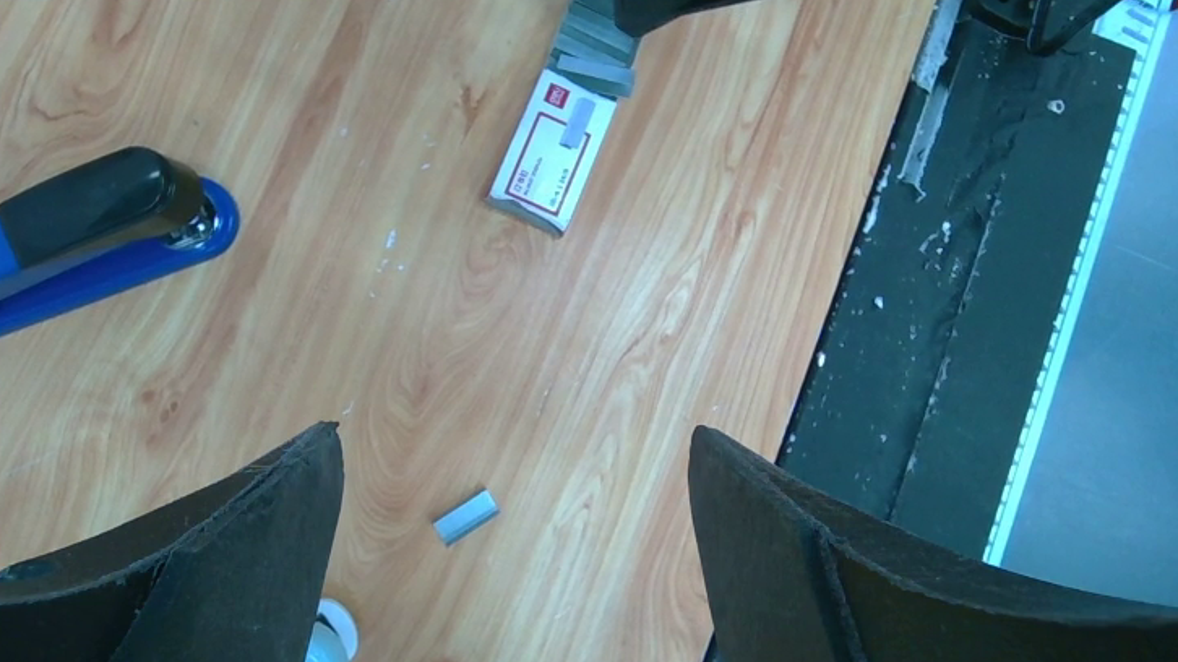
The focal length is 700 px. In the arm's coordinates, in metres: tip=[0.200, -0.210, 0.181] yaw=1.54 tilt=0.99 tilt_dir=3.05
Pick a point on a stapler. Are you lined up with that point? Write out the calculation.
Stapler: pixel (127, 218)
Where the gripper would land, going straight down: (474, 432)
Error right in the image ≈ -0.128 m
Error up in the image ≈ 0.074 m
Image right, in the arm's axes = (cos(yaw), sin(yaw)) = (cos(1.54), sin(1.54)) = (0.031, 1.000)
Image up, in the arm's axes = (-sin(yaw), cos(yaw)) = (-1.000, 0.031)
Move = error right × image right + error up × image up = -0.128 × (0.031, 1.000) + 0.074 × (-1.000, 0.031) = (-0.078, -0.126) m
Goal = tip + move = (0.200, -0.210) + (-0.078, -0.126) = (0.122, -0.336) m
Length of the move = √((-0.078)² + (-0.126)²) = 0.148 m
Lined up (within 0.02 m)? 0.148 ≥ 0.02, so no
